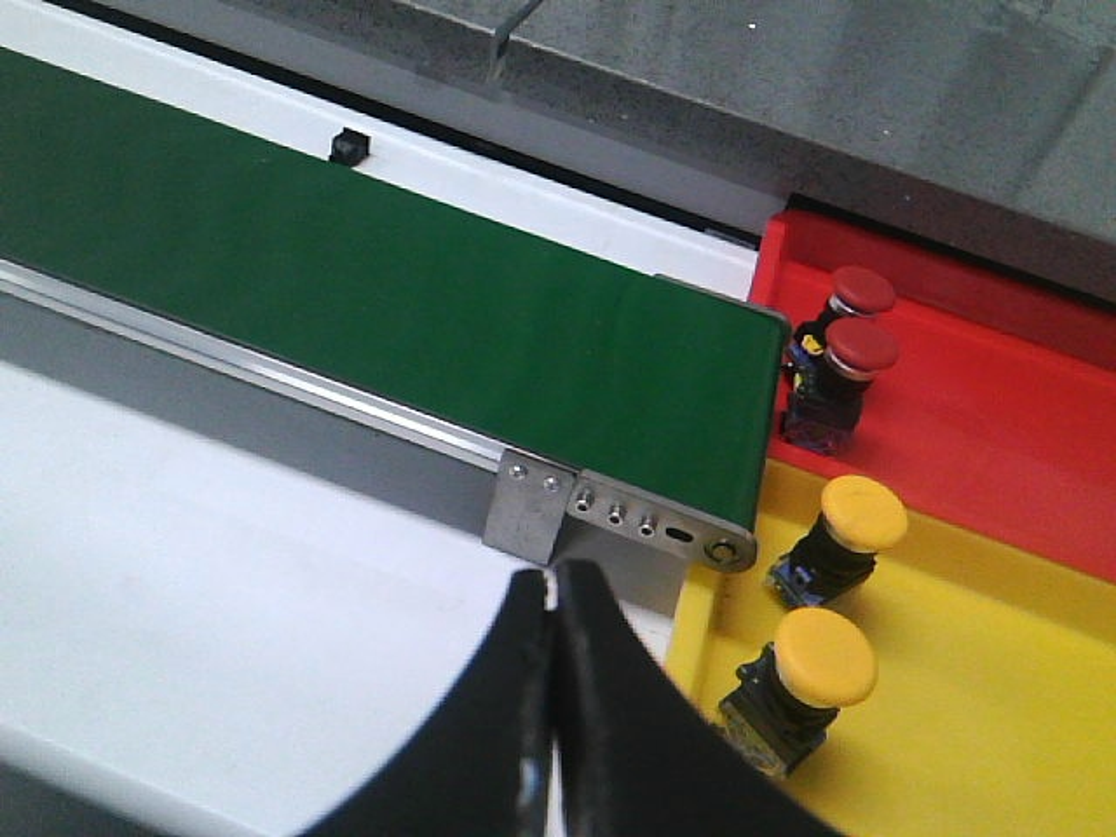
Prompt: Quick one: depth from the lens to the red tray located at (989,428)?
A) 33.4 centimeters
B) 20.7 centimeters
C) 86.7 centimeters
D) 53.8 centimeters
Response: D

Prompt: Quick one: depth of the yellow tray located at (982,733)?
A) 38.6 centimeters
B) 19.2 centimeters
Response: A

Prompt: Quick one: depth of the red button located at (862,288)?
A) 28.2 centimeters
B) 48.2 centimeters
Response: B

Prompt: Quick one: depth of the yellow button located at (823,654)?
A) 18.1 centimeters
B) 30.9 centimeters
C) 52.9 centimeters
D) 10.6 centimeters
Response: B

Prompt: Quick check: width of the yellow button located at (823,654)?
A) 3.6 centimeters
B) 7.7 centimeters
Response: A

